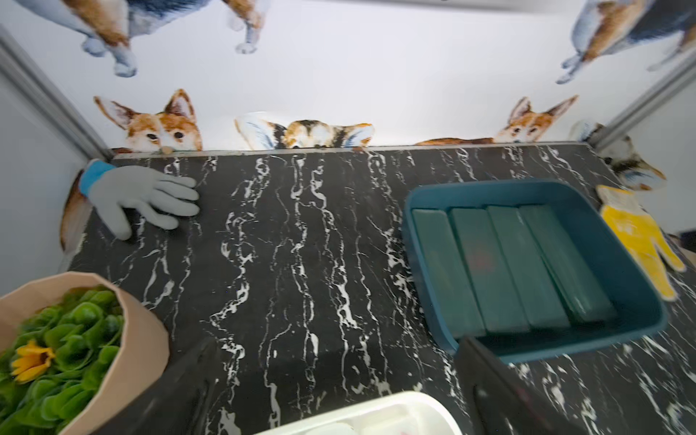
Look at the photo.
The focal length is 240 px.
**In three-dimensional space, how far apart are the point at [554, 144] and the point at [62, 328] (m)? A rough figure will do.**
Approximately 0.93 meters.

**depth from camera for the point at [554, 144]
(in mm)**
The point at [554, 144] sits about 626 millimeters away.

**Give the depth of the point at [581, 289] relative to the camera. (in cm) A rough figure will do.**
Close to 40 centimeters.

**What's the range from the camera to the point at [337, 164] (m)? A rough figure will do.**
That's 0.51 meters.

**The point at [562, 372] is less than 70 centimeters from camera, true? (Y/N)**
Y.

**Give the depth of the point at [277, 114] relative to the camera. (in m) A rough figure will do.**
Approximately 0.49 meters.

